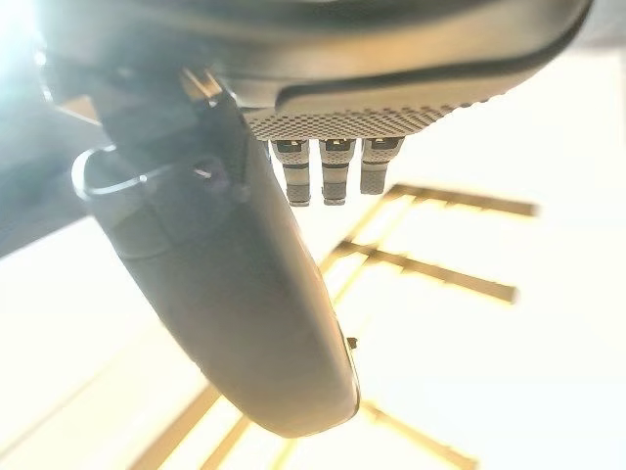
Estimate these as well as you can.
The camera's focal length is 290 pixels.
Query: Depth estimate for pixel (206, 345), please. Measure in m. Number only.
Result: 0.063
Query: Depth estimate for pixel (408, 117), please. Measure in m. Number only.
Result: 0.073
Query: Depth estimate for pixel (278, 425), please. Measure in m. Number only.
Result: 0.084
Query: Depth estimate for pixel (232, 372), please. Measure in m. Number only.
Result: 0.070
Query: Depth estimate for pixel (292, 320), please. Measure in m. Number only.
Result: 0.065
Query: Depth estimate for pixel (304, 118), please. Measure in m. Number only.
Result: 0.069
